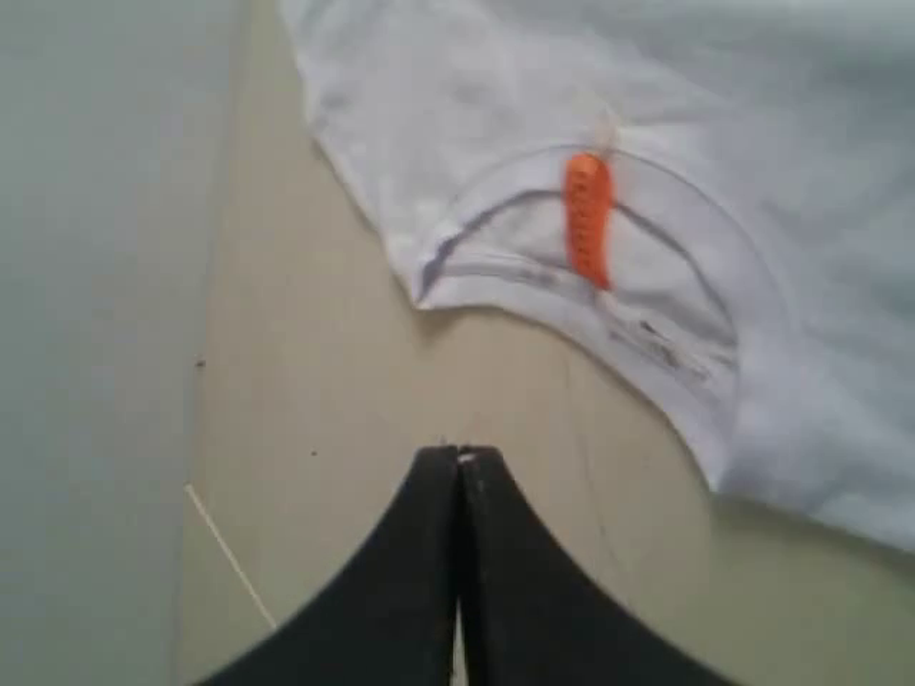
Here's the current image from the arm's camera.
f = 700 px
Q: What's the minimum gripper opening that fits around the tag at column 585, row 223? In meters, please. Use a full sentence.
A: The real-world width of the tag at column 585, row 223 is close to 0.016 meters.
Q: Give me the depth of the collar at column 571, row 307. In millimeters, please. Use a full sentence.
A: Measured from the camera, the collar at column 571, row 307 is 284 millimeters away.
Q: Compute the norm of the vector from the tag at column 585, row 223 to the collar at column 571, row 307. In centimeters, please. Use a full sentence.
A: The Euclidean distance from the tag at column 585, row 223 to the collar at column 571, row 307 measures 3.8 centimeters.
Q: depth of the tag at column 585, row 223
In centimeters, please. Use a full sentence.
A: In camera coordinates, the tag at column 585, row 223 has a depth of 26.2 centimeters.
